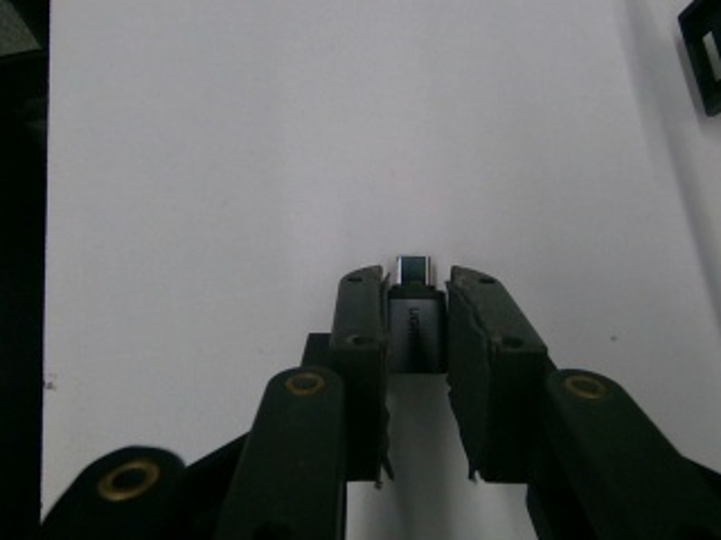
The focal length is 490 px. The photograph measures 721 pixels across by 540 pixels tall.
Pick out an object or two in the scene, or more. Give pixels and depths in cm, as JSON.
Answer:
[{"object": "small grey adapter", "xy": [413, 322], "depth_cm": 8.9}]

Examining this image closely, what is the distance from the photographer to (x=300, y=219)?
121 millimetres

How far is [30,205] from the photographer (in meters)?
0.188

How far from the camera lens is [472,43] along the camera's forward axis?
0.129 m

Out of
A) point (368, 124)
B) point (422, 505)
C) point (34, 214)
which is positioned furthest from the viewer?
point (34, 214)

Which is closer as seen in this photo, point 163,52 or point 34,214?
point 163,52

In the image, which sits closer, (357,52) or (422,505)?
(422,505)

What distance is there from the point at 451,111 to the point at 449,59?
0.050 ft

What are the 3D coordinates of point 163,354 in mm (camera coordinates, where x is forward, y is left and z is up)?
(115, 46, -20)

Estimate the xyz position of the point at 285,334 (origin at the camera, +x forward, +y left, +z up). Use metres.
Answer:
(0.115, 0.018, -0.015)

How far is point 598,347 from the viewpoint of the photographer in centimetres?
11.1

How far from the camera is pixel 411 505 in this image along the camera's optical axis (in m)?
0.105

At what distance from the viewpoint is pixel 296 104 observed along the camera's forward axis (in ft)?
0.418

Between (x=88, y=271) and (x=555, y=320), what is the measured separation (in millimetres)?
112

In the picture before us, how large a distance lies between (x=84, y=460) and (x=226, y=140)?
83mm

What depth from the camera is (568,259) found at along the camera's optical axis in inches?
4.54

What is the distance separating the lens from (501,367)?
0.223 ft
